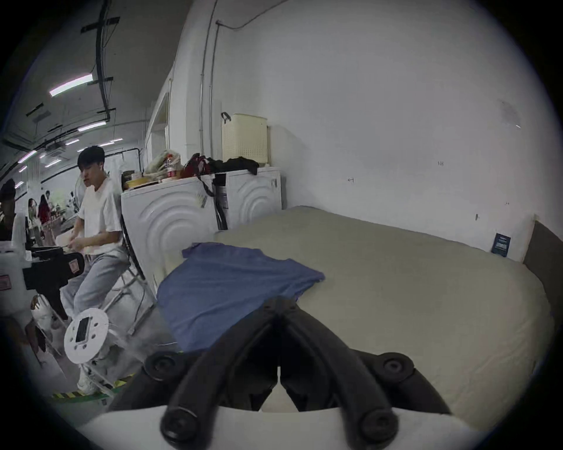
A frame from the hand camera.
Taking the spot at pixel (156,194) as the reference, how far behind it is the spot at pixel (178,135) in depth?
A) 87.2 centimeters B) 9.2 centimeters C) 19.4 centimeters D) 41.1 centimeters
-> A
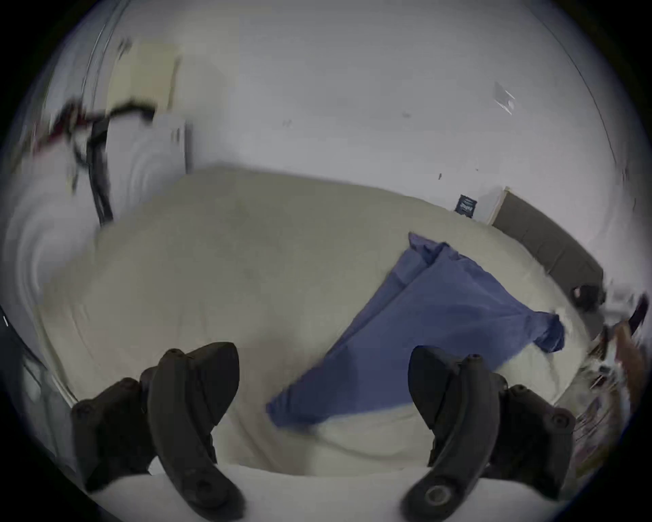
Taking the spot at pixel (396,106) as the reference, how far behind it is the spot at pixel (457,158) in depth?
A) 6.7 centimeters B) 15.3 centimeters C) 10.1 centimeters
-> B
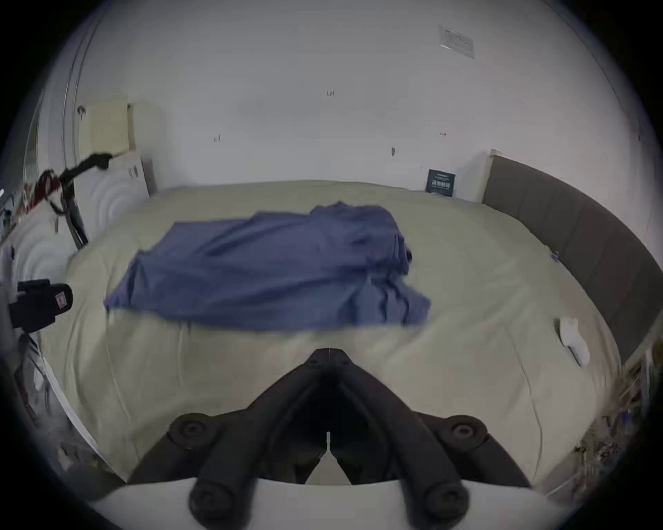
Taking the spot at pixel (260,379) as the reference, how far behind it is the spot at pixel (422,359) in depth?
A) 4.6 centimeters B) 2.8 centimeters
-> B
